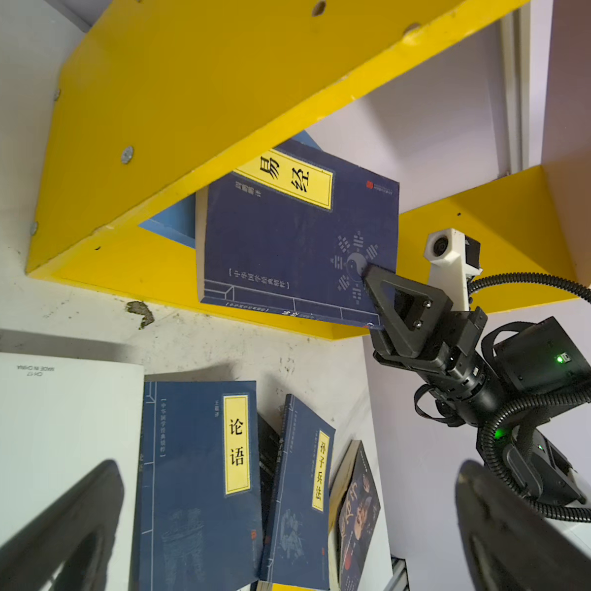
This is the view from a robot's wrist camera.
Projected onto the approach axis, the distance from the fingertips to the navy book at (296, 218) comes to 0.188 m.
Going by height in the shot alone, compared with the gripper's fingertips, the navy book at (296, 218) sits higher.
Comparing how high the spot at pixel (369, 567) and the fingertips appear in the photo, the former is lower.
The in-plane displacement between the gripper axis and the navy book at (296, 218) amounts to 0.006 m to the right and 0.020 m up.
